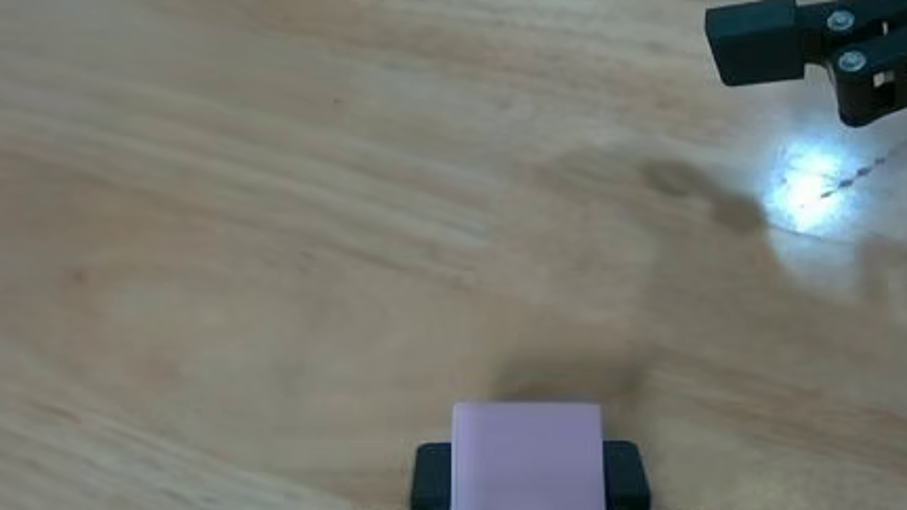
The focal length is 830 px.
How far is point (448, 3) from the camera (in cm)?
32.2
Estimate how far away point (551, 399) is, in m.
0.261
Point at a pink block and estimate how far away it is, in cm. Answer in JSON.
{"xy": [530, 487], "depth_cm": 16.1}
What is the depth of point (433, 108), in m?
0.305
